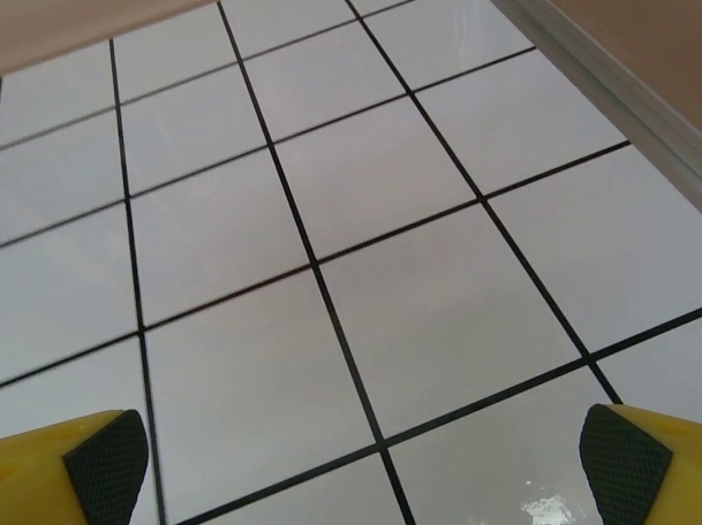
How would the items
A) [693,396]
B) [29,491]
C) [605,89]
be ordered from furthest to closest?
[605,89] → [693,396] → [29,491]

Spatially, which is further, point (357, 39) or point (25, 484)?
point (357, 39)

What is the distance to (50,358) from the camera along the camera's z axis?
244 mm

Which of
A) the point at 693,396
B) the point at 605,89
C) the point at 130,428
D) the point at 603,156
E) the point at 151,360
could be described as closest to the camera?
the point at 130,428

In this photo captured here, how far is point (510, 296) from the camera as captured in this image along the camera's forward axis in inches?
8.77

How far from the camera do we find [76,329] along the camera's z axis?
0.823ft

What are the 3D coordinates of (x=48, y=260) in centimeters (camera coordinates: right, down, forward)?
(-18.7, -0.1, 28.0)

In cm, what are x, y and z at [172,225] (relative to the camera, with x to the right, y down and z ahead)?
(-11.0, -2.3, 27.9)

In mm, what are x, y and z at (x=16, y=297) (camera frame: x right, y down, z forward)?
(-199, 21, 269)

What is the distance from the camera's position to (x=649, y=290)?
213mm

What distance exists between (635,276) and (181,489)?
0.766 feet

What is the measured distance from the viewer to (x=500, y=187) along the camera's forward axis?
257mm

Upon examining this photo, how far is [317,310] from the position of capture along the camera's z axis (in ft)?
0.771

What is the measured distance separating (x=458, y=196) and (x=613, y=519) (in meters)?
0.196

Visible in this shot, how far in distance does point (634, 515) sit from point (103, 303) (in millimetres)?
263

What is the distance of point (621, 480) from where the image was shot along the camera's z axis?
0.261 feet

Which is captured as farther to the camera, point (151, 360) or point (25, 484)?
point (151, 360)

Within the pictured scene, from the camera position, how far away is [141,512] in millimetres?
197

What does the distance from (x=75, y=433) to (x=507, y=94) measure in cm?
29.5

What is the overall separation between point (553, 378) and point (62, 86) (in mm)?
420

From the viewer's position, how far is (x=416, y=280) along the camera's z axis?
23.5 cm

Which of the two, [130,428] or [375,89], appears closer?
[130,428]

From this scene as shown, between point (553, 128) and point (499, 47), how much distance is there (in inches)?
3.33
